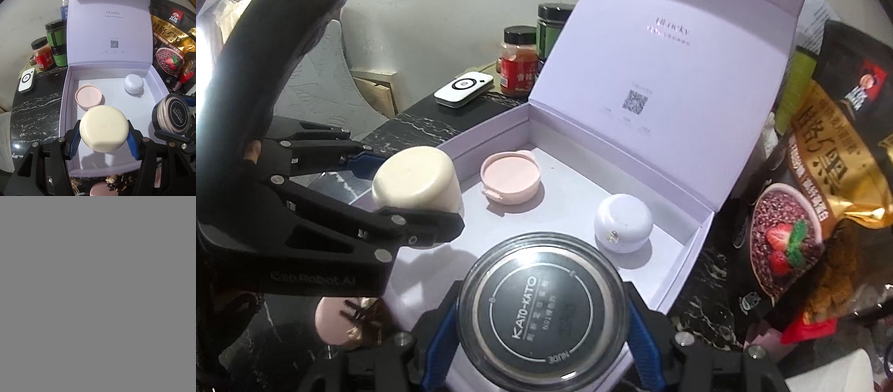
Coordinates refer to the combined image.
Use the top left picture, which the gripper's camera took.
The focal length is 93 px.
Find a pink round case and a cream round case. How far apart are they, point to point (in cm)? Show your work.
Pink round case: pixel (89, 98), depth ≈ 19.7 cm
Cream round case: pixel (104, 128), depth ≈ 8.6 cm
Difference across the image ≈ 4.2 cm
Depth difference = 19.7 − 8.6 = 11.1 cm
Straight-line distance = √(difference across the image² + depth difference²) = √(4.2² + 11.1²) = 11.9 cm
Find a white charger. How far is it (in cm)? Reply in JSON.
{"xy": [27, 82], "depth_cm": 22.0}
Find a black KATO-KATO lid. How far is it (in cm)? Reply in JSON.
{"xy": [171, 113], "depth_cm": 9.7}
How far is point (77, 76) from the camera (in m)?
0.234
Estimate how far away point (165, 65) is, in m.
0.225
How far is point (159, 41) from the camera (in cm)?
20.6
